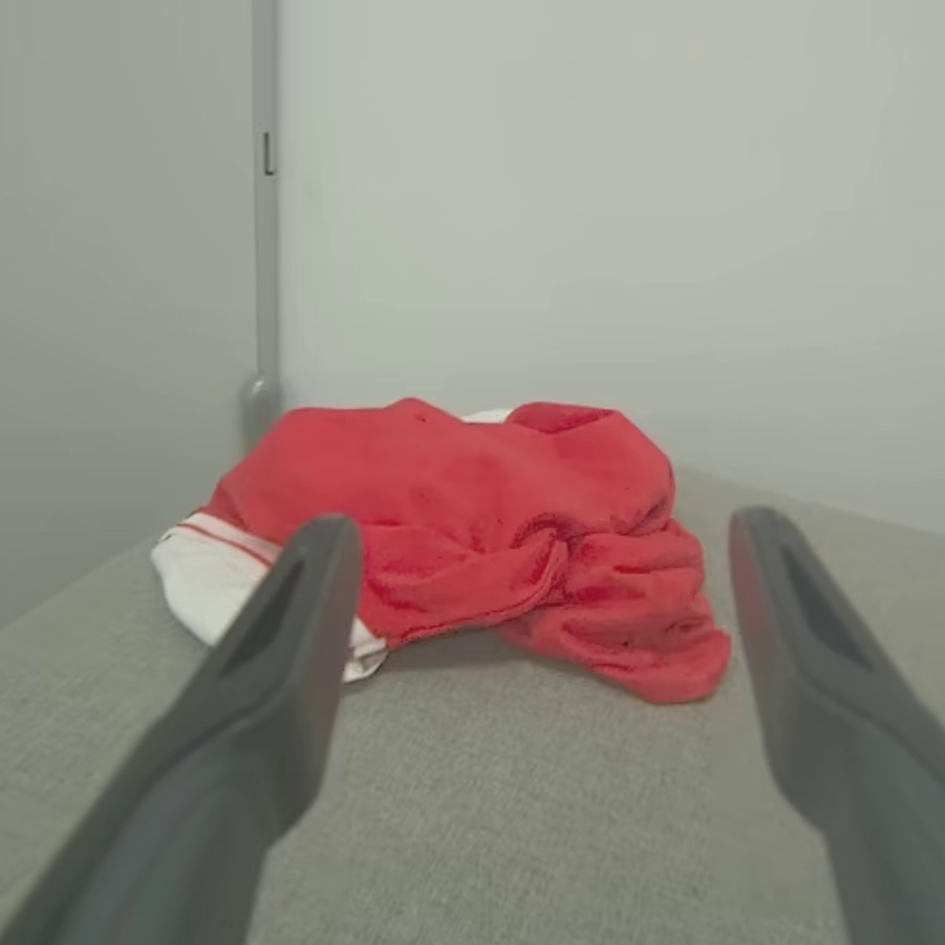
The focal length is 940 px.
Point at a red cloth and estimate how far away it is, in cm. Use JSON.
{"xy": [525, 538], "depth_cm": 36.7}
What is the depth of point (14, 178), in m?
0.577
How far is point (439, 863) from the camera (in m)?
0.276
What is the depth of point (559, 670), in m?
0.356
